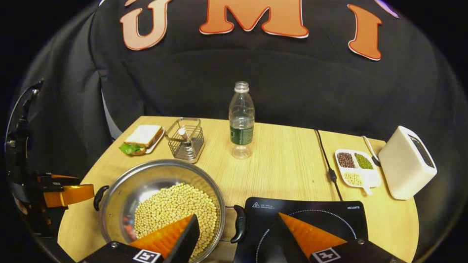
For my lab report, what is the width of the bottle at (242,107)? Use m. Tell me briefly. Looks like 0.057 m.
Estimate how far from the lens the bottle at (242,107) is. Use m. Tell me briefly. It's about 0.339 m away.
